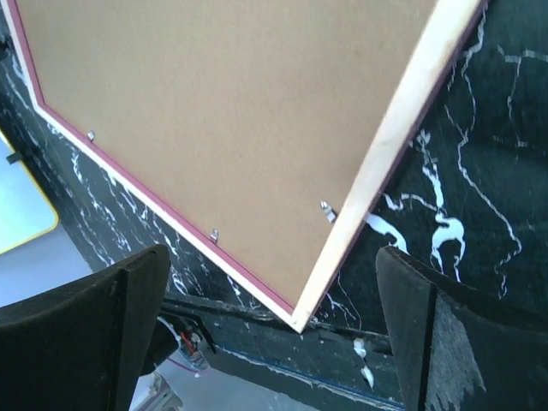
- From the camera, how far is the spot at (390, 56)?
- Roughly 7.3 in
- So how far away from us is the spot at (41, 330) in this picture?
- Roughly 2.9 in
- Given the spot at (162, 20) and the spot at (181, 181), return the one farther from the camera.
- The spot at (181, 181)
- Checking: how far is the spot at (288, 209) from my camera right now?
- Roughly 11.5 in
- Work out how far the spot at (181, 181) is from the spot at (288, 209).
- Roughly 5.3 in
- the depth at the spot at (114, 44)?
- Roughly 13.3 in
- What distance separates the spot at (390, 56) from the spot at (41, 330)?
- Roughly 7.2 in
